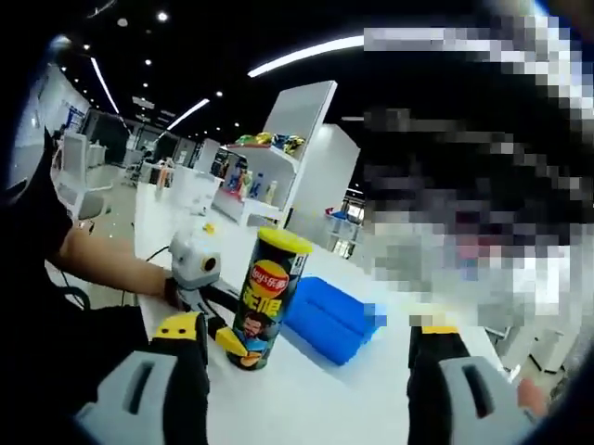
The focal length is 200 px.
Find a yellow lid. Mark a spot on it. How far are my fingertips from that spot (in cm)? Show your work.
Where the fingertips would meet: at (323, 303), depth ≈ 12.8 cm
Yellow lid: at (281, 238), depth ≈ 21.3 cm
Ahead = object depth − fingertip depth = 21.3 − 12.8 = 8.5 cm
Right of the fingertips ≈ -3.9 cm
Down from the fingertips ≈ -3.8 cm
Total distance = √(ahead² + right² + down²) = √(8.5² + (-3.9)² + (-3.8)²) = 10.1 cm
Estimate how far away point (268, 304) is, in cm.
20.7
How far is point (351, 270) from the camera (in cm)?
105.2
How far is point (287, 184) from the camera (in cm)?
143.2
